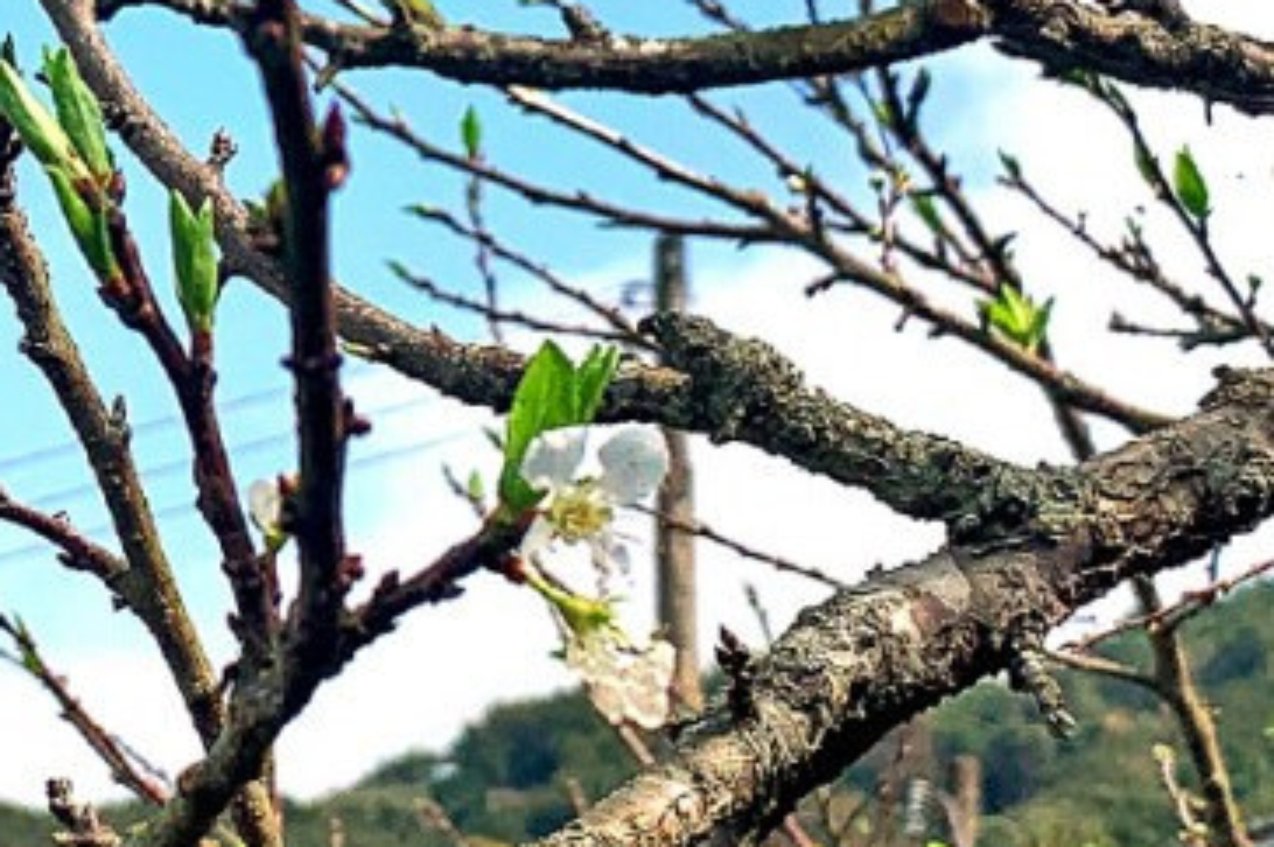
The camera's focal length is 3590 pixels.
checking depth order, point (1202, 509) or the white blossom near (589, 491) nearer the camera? Closer: the white blossom near (589, 491)
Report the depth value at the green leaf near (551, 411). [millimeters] Around 443 millimeters.
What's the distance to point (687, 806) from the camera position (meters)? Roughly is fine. 0.50 meters from the camera.
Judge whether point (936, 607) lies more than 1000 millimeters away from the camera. No
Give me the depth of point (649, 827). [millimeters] It's roughly 500 millimeters from the lens.
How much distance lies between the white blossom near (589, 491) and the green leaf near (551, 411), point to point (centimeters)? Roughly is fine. It's about 6 centimeters.
